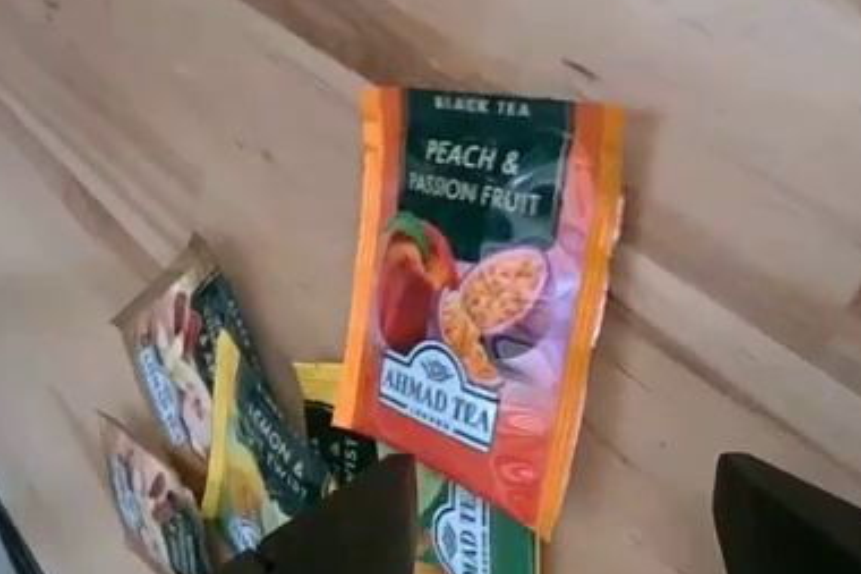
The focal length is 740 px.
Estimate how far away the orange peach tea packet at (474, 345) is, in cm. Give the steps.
Actual size ≈ 7.4 cm
Edge pixels: (462, 483), (497, 97)
Size in the image = √((497 − 462)² + (483 − 97)²) = 388 px
Distance = focal length × actual size / size in the image = 740 × 7.4 / 388 = 14.1 cm
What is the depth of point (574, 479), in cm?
14.1
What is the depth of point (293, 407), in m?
0.193
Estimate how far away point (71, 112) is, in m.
0.255
